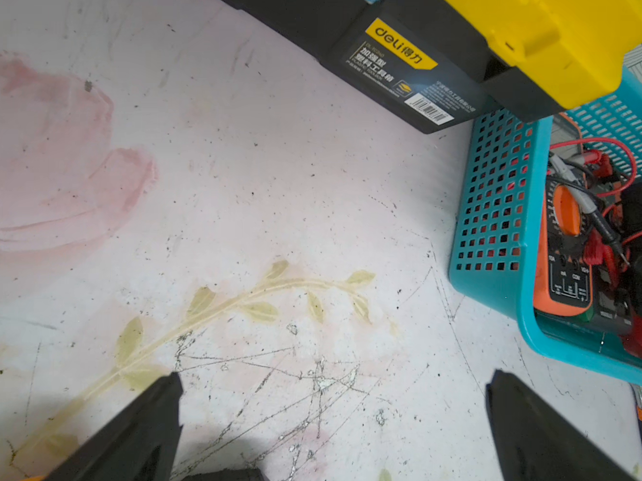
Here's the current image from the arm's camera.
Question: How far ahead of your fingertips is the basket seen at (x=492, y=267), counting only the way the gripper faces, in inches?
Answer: 5.9 inches

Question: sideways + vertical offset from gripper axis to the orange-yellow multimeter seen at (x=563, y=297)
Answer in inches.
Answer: 7.1 inches right / 3.4 inches down

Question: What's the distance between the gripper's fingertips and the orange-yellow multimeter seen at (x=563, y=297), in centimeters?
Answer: 24.2 centimeters

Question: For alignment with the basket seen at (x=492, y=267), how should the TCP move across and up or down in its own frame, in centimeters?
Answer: 12.5 centimeters right / 6.8 centimeters down

